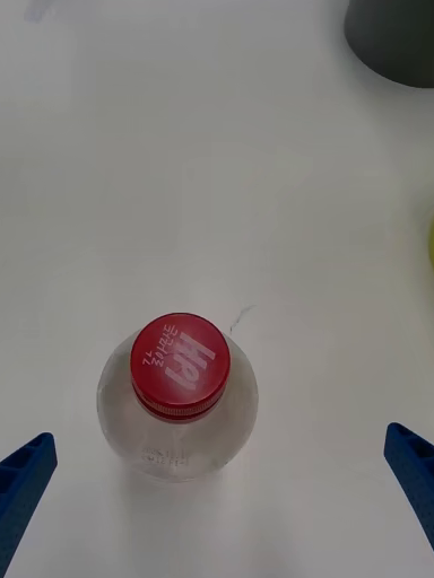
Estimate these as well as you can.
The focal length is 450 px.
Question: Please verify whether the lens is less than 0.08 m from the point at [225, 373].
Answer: no

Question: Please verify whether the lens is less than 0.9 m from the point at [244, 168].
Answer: yes

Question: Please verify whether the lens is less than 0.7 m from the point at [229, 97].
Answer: yes

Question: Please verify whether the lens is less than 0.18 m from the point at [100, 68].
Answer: no

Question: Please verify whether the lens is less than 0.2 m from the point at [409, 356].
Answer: no

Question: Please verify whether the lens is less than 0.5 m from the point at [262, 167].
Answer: yes

